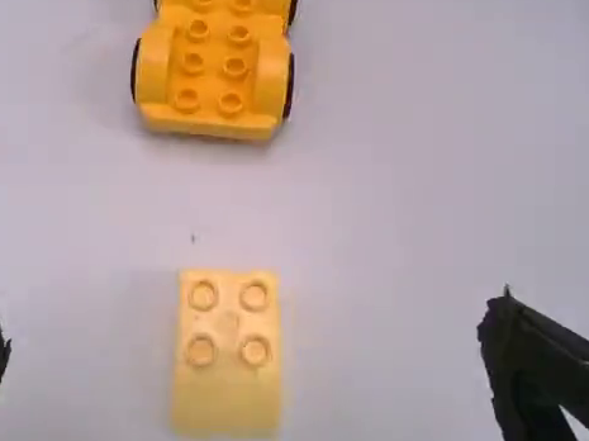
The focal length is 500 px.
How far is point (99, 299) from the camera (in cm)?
16.8
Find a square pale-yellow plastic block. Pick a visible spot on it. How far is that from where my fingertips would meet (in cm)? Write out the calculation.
Where the fingertips would meet: at (244, 328), depth ≈ 9.5 cm
Square pale-yellow plastic block: at (226, 394), depth ≈ 13.9 cm
Forward = object depth - fingertip depth = 13.9 - 9.5 = 4.4 cm
Right of the fingertips ≈ -0.5 cm
Down from the fingertips ≈ 3.5 cm
Straight-line distance = √(forward² + right² + down²) = √(4.4² + (-0.5)² + 3.5²) = 5.6 cm
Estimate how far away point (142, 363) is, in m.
0.160
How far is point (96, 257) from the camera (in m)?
0.175
